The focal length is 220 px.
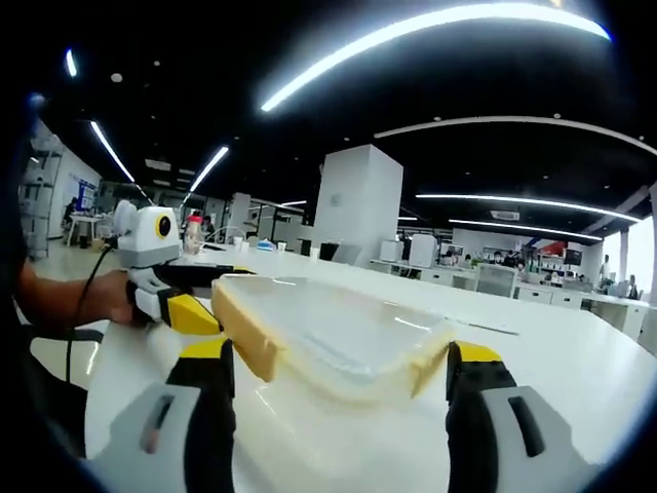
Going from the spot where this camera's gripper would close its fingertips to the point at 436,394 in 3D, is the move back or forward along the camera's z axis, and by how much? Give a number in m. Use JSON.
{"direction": "forward", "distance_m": 0.032}

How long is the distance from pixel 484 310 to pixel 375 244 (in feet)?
9.52

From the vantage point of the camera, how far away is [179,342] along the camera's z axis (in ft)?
0.57

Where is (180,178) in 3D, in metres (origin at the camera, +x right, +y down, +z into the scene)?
(-4.649, -2.091, 4.781)

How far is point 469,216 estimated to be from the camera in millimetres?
5051

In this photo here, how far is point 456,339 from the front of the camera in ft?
1.00

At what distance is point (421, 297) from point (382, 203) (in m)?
3.00

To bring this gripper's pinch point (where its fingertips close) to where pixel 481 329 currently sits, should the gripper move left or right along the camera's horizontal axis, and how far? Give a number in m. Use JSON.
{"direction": "right", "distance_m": 0.284}

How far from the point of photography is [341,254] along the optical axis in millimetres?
2137

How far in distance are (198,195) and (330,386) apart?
6593mm

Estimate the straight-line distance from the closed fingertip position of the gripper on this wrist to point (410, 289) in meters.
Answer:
0.72

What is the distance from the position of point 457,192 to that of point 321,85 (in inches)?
149.34

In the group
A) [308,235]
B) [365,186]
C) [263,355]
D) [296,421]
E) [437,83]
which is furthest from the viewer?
[308,235]

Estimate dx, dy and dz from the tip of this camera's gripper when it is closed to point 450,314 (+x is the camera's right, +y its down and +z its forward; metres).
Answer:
(0.257, 0.103, 0.337)

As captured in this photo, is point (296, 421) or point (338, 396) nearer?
point (338, 396)

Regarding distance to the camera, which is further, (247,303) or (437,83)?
(437,83)

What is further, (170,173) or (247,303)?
(170,173)

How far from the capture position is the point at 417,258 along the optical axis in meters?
2.57

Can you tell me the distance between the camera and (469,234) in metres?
5.20

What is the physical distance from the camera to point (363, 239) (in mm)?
3202

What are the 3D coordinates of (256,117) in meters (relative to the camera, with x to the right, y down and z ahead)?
(-1.347, -2.126, 2.818)

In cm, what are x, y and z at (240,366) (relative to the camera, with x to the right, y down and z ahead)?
(-9.6, 11.3, 17.3)

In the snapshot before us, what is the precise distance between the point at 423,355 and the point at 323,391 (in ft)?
0.18

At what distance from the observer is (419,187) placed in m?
4.75

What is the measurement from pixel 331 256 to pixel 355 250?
43.00 inches

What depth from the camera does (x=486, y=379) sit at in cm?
6.1

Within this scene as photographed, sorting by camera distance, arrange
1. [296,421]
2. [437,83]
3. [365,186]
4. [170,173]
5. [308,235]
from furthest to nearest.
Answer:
[170,173]
[308,235]
[365,186]
[437,83]
[296,421]
